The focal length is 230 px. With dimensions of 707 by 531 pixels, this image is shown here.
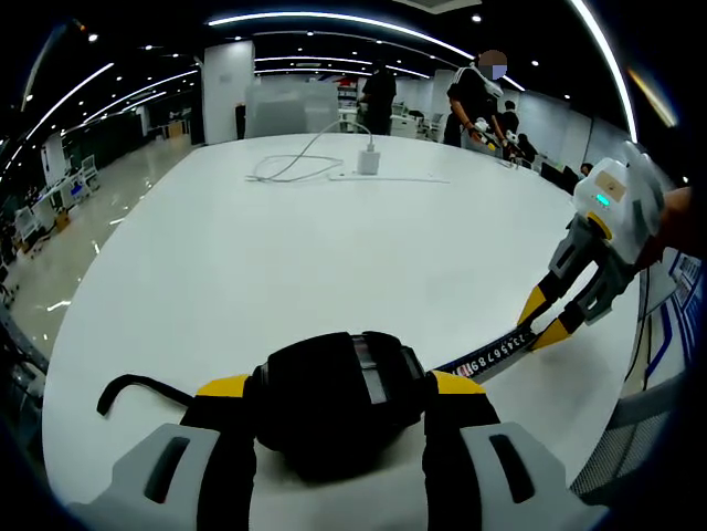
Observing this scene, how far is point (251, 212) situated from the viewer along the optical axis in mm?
321

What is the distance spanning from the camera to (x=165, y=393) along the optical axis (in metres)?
0.106

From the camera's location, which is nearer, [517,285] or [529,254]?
[517,285]

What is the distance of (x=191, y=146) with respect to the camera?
368.9 cm

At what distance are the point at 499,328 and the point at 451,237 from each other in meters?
0.158

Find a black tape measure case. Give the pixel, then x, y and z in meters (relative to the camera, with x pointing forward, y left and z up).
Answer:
[337,399], at (0.071, 0.004, -0.045)

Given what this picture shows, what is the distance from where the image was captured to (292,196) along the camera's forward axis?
14.46 inches

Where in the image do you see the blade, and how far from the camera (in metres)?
[496, 354], 0.156 metres

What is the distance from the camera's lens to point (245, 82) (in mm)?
3241

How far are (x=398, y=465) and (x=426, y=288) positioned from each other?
0.171m

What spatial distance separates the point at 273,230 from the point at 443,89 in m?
6.632

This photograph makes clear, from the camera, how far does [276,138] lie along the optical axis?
0.766 m

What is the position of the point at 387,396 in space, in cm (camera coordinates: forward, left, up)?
(7.1, -1.3, -4.4)

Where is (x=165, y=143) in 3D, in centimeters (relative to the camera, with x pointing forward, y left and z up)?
(341.8, 406.5, 279.1)

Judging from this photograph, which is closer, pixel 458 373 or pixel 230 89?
pixel 458 373

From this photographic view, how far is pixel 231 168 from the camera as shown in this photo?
487 millimetres

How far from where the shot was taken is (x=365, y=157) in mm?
443

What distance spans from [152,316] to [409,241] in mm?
311

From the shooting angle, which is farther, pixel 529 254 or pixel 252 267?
pixel 529 254
